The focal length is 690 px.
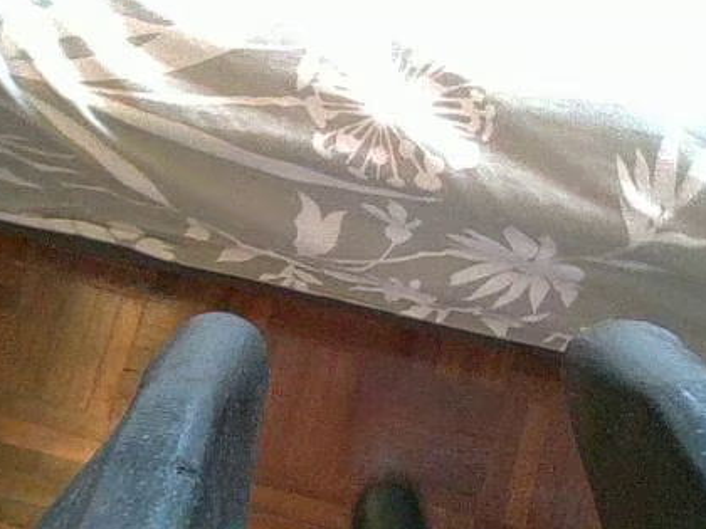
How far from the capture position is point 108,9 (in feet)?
1.031

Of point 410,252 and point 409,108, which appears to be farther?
point 410,252

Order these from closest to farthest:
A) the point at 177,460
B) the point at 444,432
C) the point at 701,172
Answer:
the point at 177,460 < the point at 701,172 < the point at 444,432

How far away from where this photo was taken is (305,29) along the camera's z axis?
0.304m

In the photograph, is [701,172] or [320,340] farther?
[320,340]

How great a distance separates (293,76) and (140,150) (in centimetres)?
8.9

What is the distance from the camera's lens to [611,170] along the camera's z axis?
300 millimetres

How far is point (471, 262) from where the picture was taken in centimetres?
37.4

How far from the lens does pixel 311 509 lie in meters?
0.664

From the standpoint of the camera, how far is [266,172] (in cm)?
34.1

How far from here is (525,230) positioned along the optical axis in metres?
0.331

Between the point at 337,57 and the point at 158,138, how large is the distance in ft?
0.318

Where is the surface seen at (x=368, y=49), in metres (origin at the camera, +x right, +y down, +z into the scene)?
(0.006, -0.093, 0.302)

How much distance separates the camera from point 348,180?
1.095ft

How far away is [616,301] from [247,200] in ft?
0.684

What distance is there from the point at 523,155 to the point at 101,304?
0.532 metres

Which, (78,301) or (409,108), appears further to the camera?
(78,301)

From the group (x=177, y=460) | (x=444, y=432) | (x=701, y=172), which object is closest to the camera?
(x=177, y=460)

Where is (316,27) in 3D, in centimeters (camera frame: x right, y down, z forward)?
(-1.6, -10.3, 30.3)

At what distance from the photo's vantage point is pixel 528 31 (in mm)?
296

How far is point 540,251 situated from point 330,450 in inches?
15.78

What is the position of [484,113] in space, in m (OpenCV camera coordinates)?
(0.057, -0.066, 0.302)

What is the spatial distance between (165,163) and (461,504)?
473 millimetres
